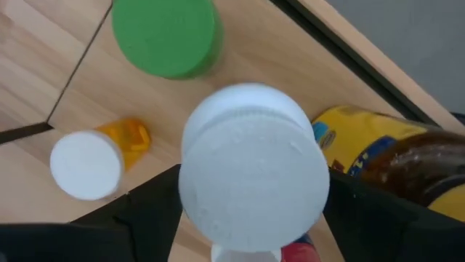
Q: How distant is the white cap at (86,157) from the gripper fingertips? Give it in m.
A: Close to 0.107 m.
